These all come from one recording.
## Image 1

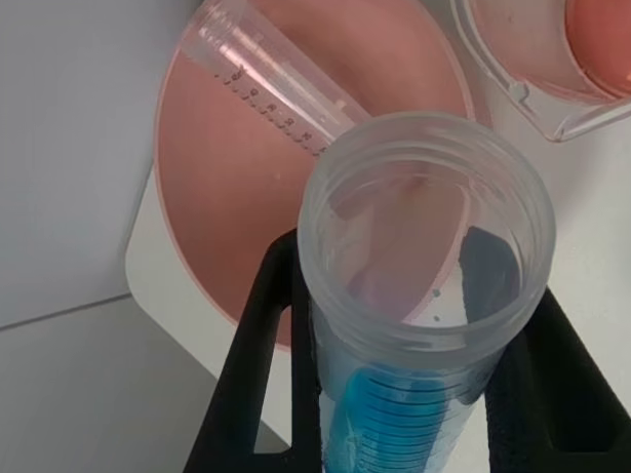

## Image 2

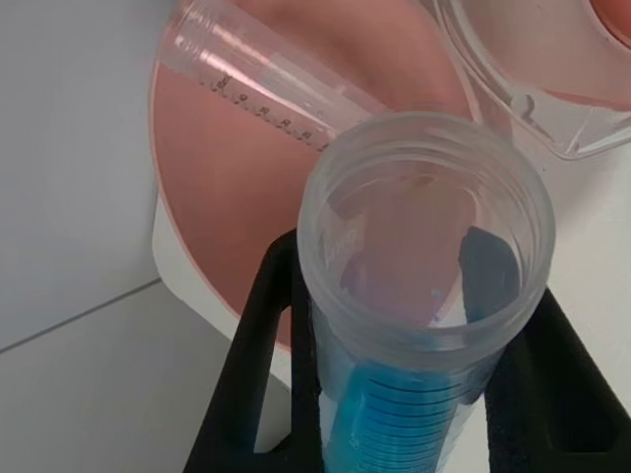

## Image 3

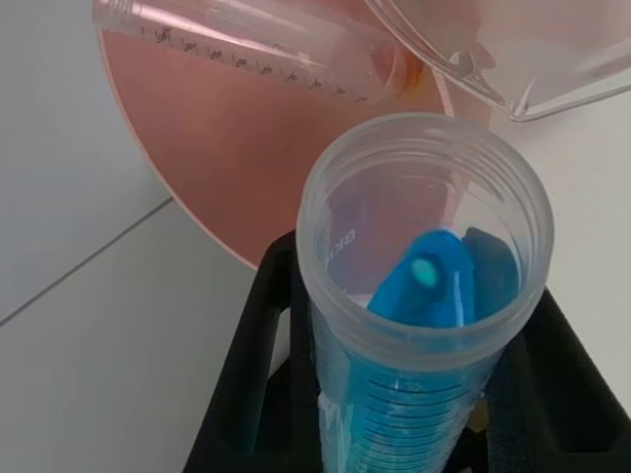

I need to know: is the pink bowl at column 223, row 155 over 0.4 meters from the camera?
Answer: nope
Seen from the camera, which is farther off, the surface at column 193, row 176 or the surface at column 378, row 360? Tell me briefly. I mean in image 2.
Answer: the surface at column 193, row 176
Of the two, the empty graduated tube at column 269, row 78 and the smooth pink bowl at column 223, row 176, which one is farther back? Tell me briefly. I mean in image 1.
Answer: Looks like the smooth pink bowl.
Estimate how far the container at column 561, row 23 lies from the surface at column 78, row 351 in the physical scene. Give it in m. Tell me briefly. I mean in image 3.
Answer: approx 0.361 meters
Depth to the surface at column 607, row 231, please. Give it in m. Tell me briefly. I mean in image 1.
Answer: 0.270 meters, roughly.
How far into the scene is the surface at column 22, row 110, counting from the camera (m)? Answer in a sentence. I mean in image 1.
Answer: Its depth is about 0.317 meters.
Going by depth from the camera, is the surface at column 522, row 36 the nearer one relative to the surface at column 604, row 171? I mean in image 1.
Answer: yep
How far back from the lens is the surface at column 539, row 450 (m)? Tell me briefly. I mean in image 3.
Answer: About 0.075 meters.
